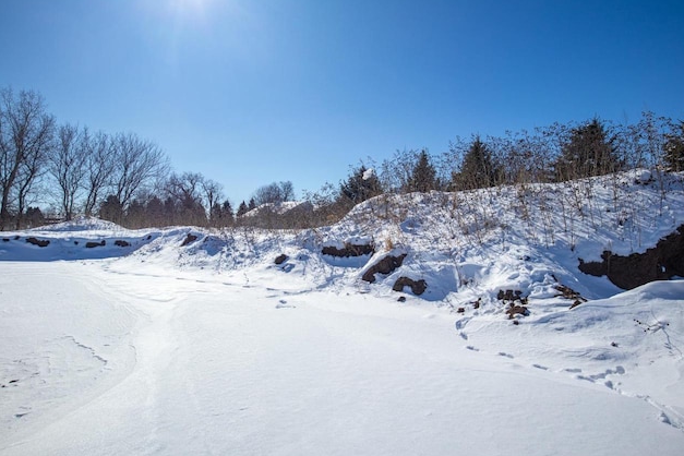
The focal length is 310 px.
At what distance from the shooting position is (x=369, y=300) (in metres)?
5.03

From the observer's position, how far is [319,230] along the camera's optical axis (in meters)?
8.81

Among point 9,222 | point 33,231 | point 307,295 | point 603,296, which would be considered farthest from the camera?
point 9,222

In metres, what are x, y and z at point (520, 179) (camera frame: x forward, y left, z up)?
(7.22, -4.17, 1.13)

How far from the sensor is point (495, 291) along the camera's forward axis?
4.19m

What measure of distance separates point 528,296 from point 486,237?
1907 millimetres

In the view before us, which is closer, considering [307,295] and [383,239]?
[307,295]

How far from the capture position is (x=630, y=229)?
487cm

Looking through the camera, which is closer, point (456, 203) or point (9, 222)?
point (456, 203)

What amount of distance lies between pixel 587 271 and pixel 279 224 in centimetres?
896

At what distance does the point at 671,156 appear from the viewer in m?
5.71

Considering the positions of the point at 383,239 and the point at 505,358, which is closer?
the point at 505,358

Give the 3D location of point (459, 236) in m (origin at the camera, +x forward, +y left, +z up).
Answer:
(6.05, -2.30, -0.16)

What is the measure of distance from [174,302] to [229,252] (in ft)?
15.5

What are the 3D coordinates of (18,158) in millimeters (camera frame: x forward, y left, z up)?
(20412, 21064, 4502)

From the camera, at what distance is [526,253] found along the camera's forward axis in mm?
4830

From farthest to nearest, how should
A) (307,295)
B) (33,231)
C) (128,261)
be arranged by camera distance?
(33,231) → (128,261) → (307,295)

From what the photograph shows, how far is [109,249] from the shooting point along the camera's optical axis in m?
13.2

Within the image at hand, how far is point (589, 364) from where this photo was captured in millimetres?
2609

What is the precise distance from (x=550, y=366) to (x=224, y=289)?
5198mm

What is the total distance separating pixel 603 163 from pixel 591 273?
370 cm

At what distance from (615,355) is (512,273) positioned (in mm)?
1793

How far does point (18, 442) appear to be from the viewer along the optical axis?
1.62m
